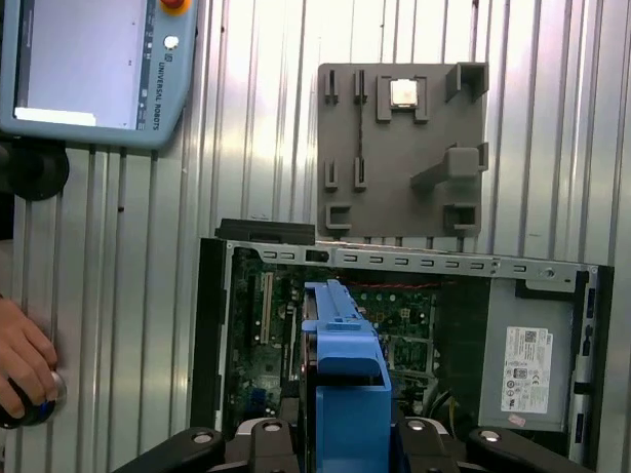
what is distance of pixel 170,387 to the camera
Use centimeters. Answer: Maybe 52.2 centimeters.
whats closer to the camera pixel 411,241 or pixel 339,325 Answer: Looks like pixel 339,325.
Estimate the distance between the camera and pixel 300,421. Use centimeters. Answer: Pixel 300,421 sits about 12.5 centimeters away.
